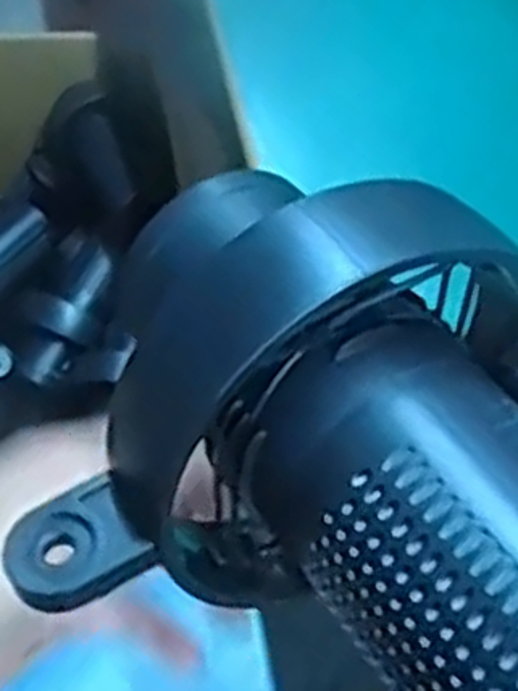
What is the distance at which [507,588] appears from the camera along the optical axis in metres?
0.178

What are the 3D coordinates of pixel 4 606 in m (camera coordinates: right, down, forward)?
(-0.075, 0.077, 0.323)

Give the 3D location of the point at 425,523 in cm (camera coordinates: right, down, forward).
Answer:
(2.9, 3.1, 18.9)

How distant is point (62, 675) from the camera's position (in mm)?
547

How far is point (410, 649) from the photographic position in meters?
0.187

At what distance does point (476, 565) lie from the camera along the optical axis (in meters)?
0.182

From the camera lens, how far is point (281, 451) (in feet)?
0.696

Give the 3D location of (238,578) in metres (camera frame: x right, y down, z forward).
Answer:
(-0.005, 0.054, 0.251)

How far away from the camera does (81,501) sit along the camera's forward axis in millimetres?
222

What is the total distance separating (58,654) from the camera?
0.556 metres

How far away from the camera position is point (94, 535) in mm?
218

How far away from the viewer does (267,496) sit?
8.45 inches
